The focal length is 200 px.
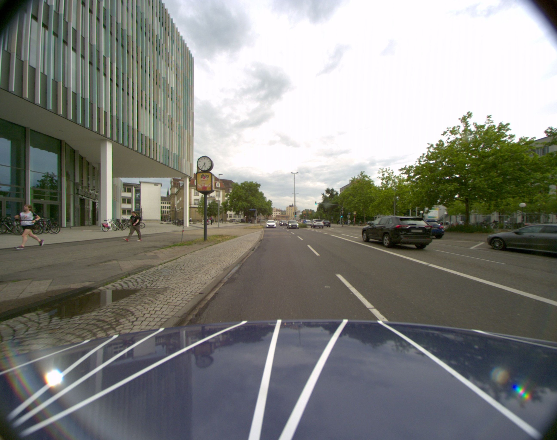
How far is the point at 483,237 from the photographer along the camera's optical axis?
60.0 feet

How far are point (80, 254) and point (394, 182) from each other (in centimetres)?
4152

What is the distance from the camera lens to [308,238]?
16915 mm

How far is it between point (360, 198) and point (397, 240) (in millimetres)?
39262

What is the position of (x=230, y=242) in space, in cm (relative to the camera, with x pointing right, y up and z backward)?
(-337, -142, -1352)

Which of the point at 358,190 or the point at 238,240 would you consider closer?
the point at 238,240

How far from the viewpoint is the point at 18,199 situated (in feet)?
57.2

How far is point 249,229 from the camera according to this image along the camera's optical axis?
91.4 ft

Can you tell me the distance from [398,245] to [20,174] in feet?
99.7

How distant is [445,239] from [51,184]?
261 feet

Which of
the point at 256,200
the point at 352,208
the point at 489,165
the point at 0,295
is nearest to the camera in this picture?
the point at 0,295

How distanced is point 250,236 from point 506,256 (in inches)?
657

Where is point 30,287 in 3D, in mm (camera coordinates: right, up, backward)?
(-5551, -1454, -4358)

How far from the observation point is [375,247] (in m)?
11.5

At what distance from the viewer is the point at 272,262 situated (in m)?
7.51

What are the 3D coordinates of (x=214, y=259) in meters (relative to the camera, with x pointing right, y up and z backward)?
(-2.73, -1.54, -8.16)

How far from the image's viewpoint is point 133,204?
5659cm

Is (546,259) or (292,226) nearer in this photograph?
(546,259)

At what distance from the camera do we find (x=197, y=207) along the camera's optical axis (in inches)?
3052

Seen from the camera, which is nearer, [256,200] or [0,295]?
[0,295]

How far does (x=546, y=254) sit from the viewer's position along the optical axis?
8.38 meters

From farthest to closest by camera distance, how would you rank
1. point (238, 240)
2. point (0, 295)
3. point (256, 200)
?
point (256, 200)
point (238, 240)
point (0, 295)

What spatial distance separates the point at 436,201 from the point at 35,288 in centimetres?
2762
